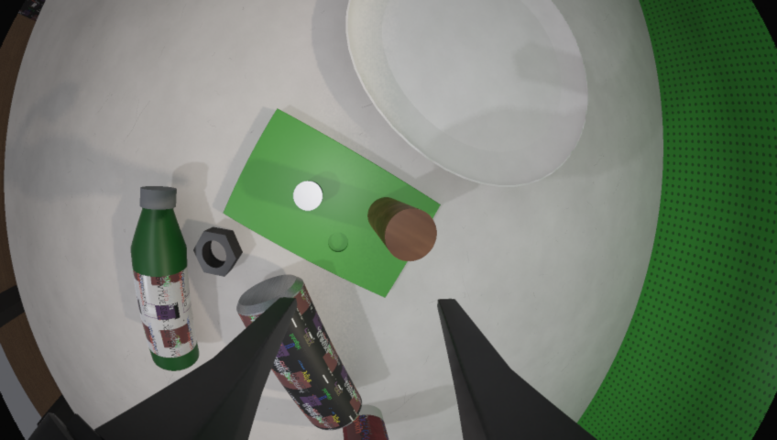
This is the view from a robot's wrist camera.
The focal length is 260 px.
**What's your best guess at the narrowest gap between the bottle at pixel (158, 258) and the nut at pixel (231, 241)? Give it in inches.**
0.3 in.

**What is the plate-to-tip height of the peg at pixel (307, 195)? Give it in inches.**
0.6 in.

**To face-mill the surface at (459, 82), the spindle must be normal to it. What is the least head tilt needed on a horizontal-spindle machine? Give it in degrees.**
90°.

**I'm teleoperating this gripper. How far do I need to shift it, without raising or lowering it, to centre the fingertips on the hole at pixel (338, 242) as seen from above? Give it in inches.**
0.3 in.

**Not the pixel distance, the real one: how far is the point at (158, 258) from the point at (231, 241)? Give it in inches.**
2.2 in.

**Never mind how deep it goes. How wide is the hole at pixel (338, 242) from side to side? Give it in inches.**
0.6 in.

